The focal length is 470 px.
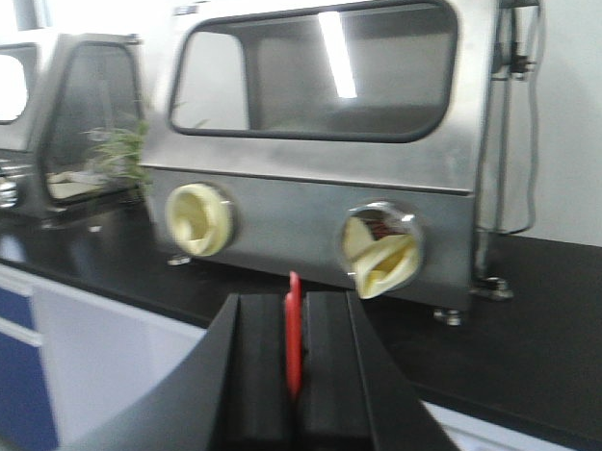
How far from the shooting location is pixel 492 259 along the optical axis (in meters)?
0.99

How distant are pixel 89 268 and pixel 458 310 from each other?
787 millimetres

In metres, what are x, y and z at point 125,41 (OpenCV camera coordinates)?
(-0.553, -0.581, 1.475)

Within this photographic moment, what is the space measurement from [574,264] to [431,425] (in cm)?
99.9

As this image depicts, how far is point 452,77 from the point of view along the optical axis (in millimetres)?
719

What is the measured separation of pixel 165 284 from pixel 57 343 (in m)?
0.48

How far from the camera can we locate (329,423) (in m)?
0.08

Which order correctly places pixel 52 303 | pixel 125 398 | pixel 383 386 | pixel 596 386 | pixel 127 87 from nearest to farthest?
pixel 383 386 → pixel 596 386 → pixel 52 303 → pixel 125 398 → pixel 127 87

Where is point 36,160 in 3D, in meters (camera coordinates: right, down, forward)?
(-0.728, -0.181, 1.297)

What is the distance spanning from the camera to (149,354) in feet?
5.00

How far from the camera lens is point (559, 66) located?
1.09 m

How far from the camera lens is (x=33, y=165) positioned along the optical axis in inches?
51.39

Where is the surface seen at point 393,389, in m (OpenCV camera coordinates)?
(0.016, 0.029, 0.087)

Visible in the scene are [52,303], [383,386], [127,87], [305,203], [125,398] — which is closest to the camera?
[383,386]

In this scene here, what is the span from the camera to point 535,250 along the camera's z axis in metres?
1.02

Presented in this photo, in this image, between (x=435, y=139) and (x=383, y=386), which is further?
(x=435, y=139)

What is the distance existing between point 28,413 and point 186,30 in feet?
3.78

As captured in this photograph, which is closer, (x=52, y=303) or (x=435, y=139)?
(x=435, y=139)

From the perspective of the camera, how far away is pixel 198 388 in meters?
0.08

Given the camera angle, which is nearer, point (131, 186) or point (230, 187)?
point (230, 187)

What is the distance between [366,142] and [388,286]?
0.762 ft

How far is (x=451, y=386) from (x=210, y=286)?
50.1 centimetres

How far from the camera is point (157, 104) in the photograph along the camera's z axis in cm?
96.2
